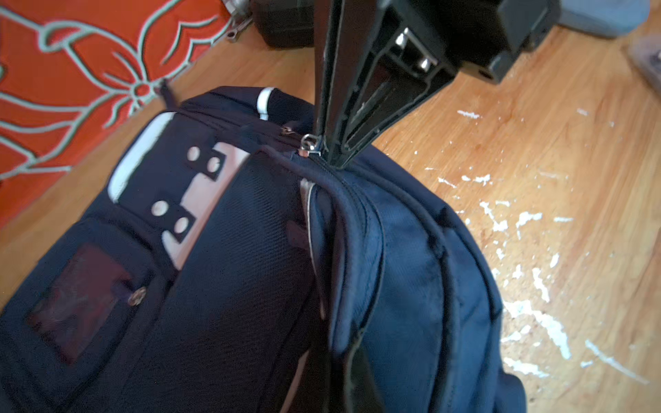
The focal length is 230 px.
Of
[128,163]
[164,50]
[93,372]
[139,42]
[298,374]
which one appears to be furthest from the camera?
[164,50]

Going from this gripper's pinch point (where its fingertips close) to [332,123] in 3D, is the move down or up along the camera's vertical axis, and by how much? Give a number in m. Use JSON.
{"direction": "up", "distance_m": 0.086}

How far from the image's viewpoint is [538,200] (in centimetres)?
26.8

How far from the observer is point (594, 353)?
217 mm

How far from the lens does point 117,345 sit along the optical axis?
0.688ft

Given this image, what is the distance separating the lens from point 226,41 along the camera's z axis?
0.41 m

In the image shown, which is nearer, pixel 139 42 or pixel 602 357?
pixel 602 357

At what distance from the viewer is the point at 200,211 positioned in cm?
22.5

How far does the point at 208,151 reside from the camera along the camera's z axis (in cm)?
24.6

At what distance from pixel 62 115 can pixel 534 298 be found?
64.0cm

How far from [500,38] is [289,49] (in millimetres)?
375

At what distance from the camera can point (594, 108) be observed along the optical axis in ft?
0.99

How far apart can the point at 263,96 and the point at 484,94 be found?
0.30 m

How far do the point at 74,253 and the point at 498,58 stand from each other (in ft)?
1.32

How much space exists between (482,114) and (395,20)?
0.961ft

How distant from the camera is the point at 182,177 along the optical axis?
0.25m

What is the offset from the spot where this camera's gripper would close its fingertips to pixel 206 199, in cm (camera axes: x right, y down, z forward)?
(-12.5, -5.0, 13.2)

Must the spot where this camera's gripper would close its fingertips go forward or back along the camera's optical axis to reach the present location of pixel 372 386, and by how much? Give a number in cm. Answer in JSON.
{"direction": "back", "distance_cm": 3.3}

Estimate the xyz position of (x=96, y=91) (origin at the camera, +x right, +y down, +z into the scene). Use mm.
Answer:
(-360, -152, 348)

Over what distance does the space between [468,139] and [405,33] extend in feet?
0.85

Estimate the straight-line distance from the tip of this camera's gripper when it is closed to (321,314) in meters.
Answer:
0.008

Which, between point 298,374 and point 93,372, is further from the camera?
point 93,372

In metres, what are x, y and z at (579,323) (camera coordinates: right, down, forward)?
(0.238, 0.113, 0.226)

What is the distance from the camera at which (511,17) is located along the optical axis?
0.272 ft

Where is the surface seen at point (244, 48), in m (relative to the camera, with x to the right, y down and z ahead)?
(-0.158, -0.244, 0.401)

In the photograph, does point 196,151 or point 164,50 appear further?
point 164,50

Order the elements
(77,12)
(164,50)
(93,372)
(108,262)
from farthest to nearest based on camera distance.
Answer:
(164,50) → (77,12) → (108,262) → (93,372)
